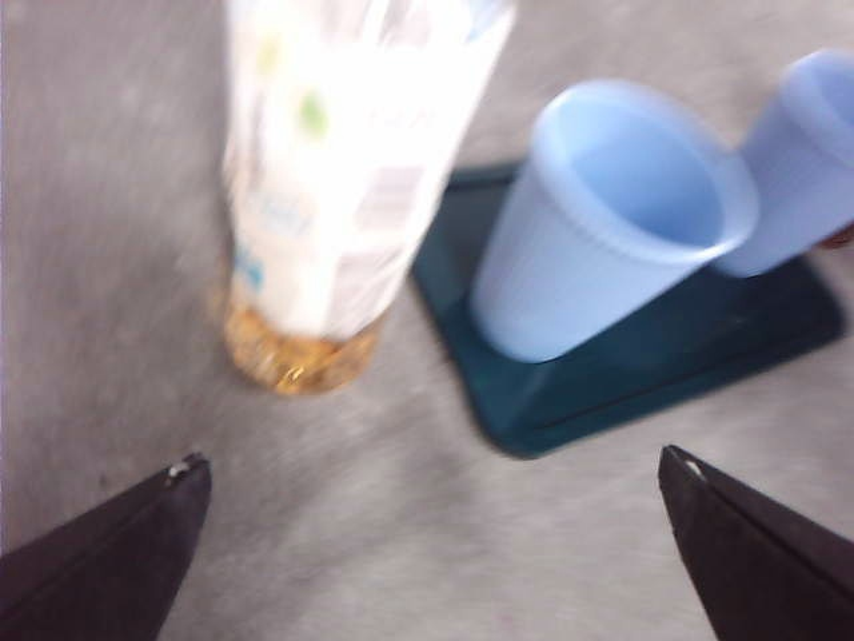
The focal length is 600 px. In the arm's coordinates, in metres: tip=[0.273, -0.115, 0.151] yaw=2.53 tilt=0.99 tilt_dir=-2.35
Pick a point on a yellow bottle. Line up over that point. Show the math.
Yellow bottle: at (342, 187)
Going straight down, the gripper lands at: (356, 595)
Error right in the image ≈ -0.027 m
Error up in the image ≈ 0.066 m
Image right, in the arm's axes = (cos(yaw), sin(yaw)) = (cos(2.53), sin(2.53)) = (-0.819, 0.574)
Image up, in the arm's axes = (-sin(yaw), cos(yaw)) = (-0.574, -0.819)
Move = error right × image right + error up × image up = -0.027 × (-0.819, 0.574) + 0.066 × (-0.574, -0.819) = (-0.016, -0.070) m
Target = tip + move = (0.273, -0.115) + (-0.016, -0.070) = (0.257, -0.185) m
Distance to move = √((-0.016)² + (-0.070)²) = 0.072 m
Lined up already (within 0.02 m)? 0.072 ≥ 0.02, so no
